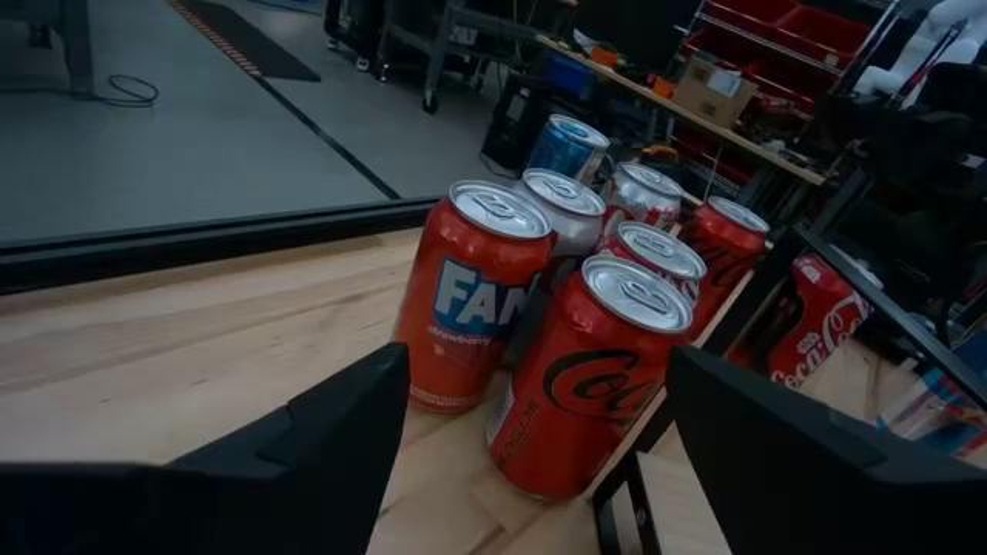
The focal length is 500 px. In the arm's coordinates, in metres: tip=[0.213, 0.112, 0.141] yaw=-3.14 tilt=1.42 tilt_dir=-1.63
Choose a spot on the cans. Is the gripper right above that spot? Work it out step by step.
Cans: at (594, 370)
Going straight down, the gripper lands: below the picture
Offset right in the picture ≈ 0.056 m
Offset up in the picture ≈ 0.085 m
Picture right, in the arm's axes = (cos(yaw), sin(yaw)) = (cos(-3.14), sin(-3.14)) = (-1.000, -0.002)
Picture up, in the arm's axes = (-sin(yaw), cos(yaw)) = (0.002, -1.000)
Move = offset right · picture right + offset up · picture up = 0.056 · (-1.000, -0.002) + 0.085 · (0.002, -1.000) = (-0.056, -0.085) m
Goal = tip + move = (0.213, 0.112) + (-0.056, -0.085) = (0.157, 0.027) m
Length of the move = √((-0.056)² + (-0.085)²) = 0.102 m
Lined up (within 0.02 m)? 0.102 ≥ 0.02, so no
